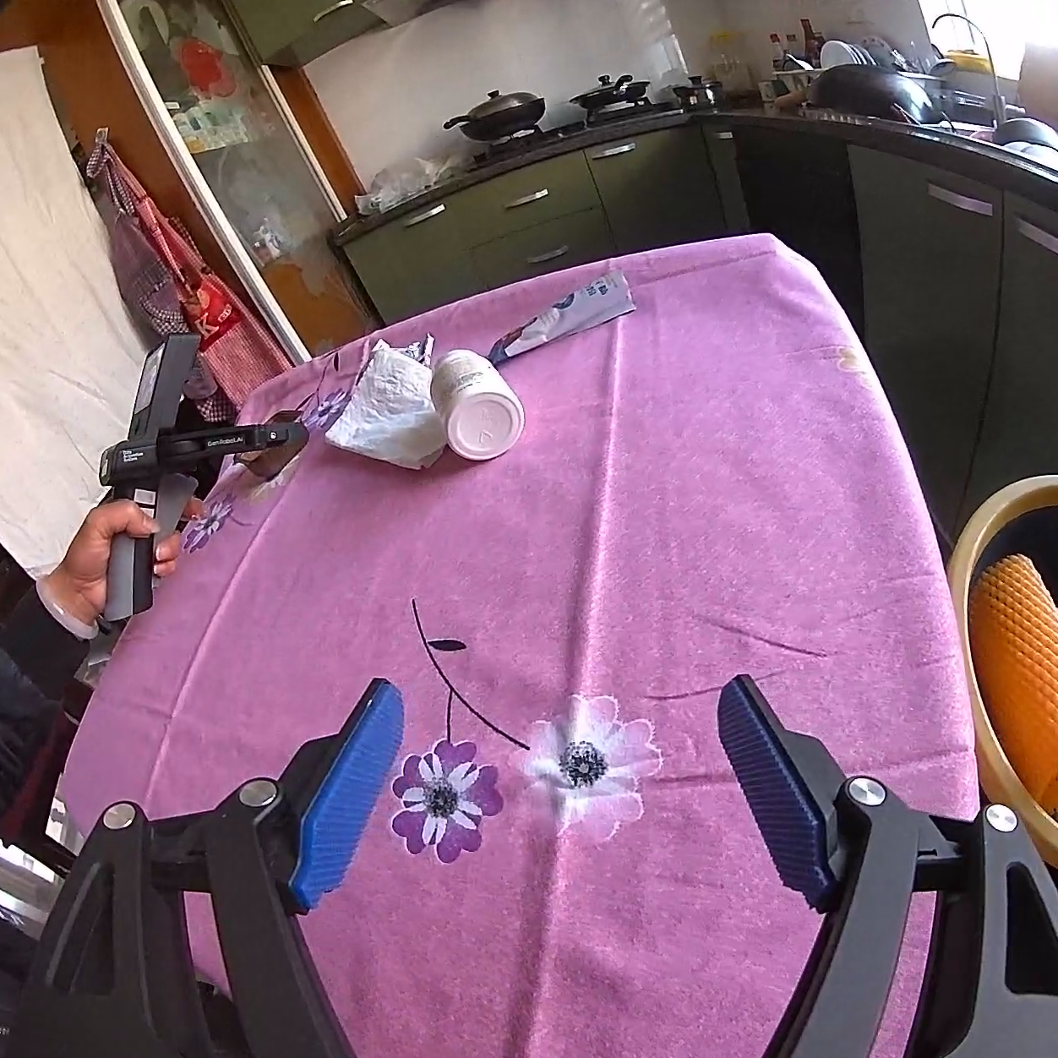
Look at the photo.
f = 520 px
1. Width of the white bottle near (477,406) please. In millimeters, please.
About 43 millimeters
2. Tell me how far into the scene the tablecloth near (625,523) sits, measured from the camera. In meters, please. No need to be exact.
About 0.23 meters
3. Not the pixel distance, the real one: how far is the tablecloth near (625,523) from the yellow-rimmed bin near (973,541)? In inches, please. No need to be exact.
About 7 inches
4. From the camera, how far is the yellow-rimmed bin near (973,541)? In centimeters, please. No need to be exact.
About 20 centimeters
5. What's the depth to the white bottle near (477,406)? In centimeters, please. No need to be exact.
About 27 centimeters
